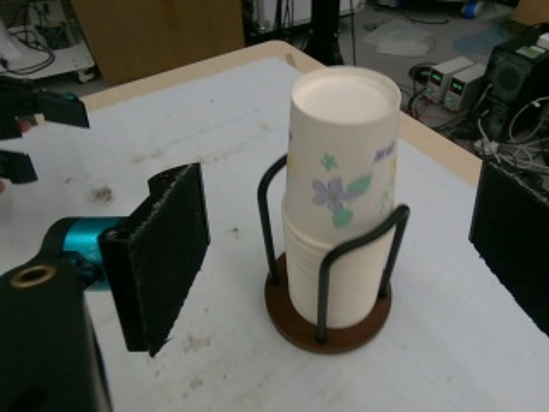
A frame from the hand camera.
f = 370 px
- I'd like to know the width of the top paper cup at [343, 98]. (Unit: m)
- Roughly 0.055 m.
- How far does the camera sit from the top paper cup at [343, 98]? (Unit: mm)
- Somewhere near 188 mm.
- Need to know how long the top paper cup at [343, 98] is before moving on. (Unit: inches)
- Around 3.7 in long.
